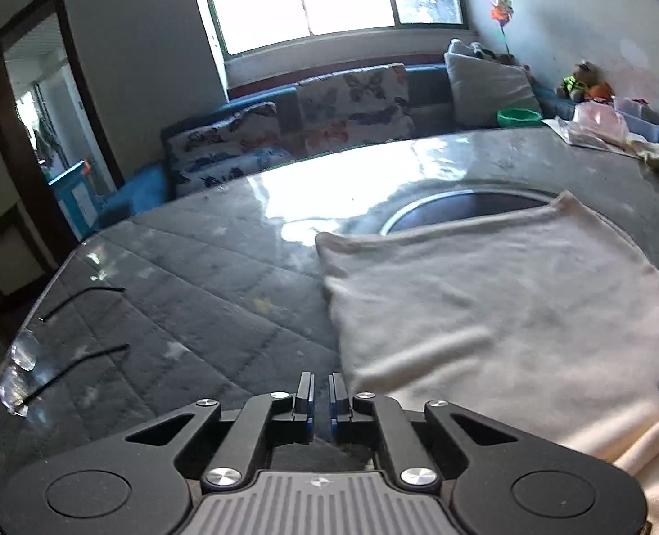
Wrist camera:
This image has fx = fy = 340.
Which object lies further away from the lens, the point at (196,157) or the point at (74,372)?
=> point at (196,157)
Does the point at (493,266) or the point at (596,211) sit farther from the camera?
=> point at (596,211)
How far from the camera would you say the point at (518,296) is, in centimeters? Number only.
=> 20.8
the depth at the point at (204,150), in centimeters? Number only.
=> 158.8
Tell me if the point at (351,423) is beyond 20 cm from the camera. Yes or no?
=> no
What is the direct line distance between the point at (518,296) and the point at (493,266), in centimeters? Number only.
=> 3.8
